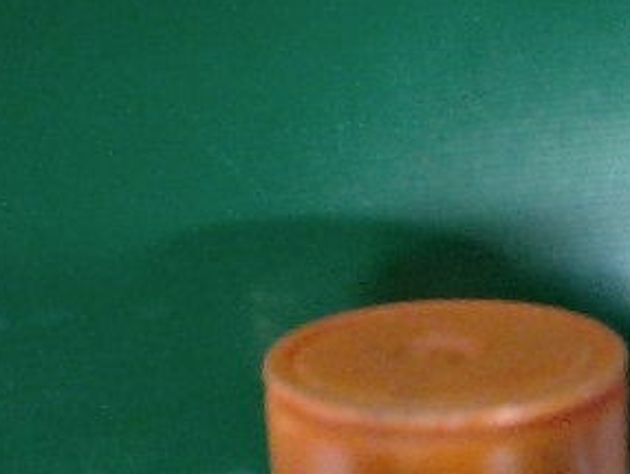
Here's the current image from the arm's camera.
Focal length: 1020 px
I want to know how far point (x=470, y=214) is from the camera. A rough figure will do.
14 centimeters
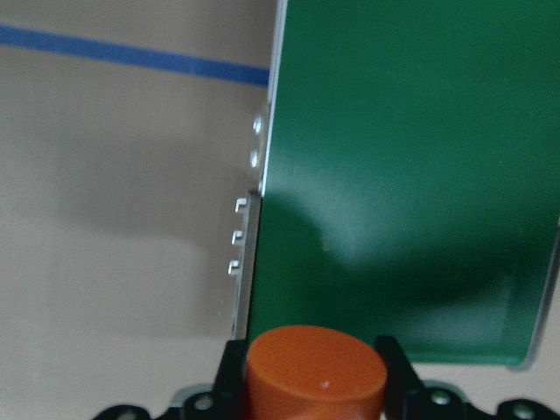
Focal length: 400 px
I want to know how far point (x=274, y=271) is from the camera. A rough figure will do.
18 centimeters
